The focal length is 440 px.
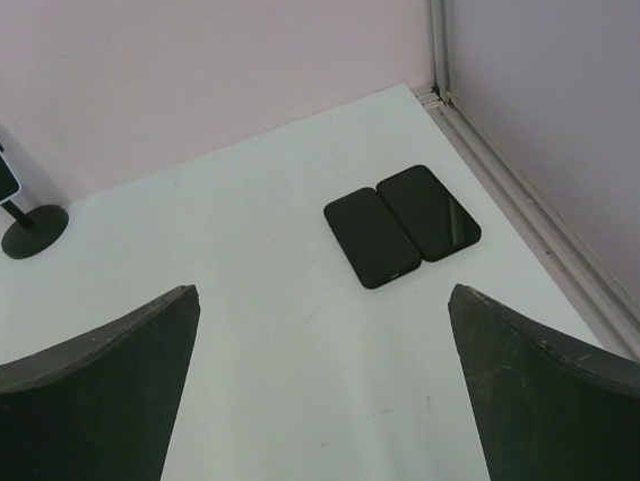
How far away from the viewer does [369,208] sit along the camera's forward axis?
0.56 meters

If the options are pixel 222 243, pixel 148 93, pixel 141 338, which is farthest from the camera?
pixel 148 93

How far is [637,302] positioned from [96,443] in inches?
20.10

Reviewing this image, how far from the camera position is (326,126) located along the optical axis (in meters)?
0.72

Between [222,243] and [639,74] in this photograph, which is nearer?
[639,74]

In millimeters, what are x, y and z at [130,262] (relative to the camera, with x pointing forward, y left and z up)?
(634, 271, -31)

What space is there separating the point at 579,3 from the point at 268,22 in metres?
0.41

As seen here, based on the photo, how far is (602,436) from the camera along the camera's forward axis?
6.7 centimetres

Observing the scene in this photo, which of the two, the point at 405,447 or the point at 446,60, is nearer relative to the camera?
the point at 405,447

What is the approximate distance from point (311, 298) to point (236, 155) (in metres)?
0.33

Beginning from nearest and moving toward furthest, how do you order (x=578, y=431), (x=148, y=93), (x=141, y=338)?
(x=578, y=431), (x=141, y=338), (x=148, y=93)

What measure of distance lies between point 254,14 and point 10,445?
67.0 centimetres

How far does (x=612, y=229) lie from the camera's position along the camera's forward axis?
44.9 cm

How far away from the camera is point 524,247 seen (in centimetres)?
47.8

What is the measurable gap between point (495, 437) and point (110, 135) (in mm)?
742

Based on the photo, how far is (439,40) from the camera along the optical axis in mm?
696

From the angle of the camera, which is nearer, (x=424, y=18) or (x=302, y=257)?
(x=302, y=257)

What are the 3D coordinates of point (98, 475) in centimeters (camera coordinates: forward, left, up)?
(8.7, 4.4, -4.7)

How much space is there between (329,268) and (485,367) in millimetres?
414

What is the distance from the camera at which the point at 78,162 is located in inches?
28.71

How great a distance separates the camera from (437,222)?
1.712ft

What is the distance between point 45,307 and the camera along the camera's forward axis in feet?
2.02

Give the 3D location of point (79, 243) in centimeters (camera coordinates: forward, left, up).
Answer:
(69.4, 37.7, -0.5)
